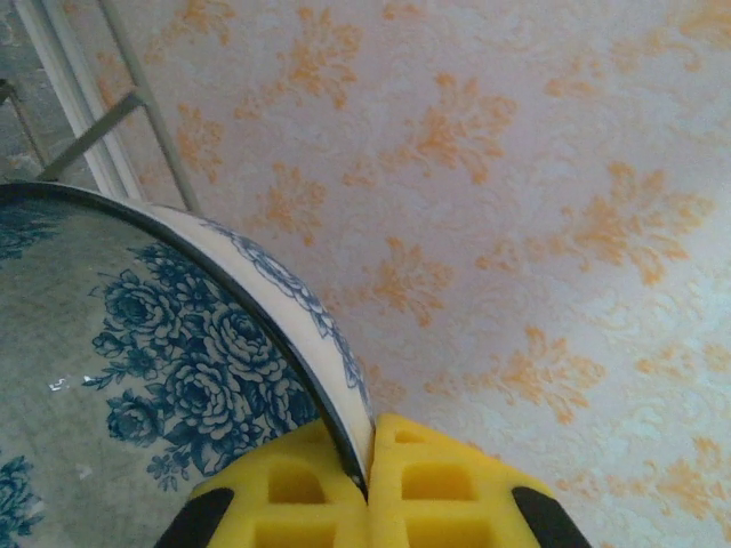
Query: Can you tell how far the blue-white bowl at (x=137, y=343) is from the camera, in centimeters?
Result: Looks like 12.9 cm.
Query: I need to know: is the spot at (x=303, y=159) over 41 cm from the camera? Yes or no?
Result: No
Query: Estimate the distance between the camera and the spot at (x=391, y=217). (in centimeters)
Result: I'd estimate 26.6 cm.
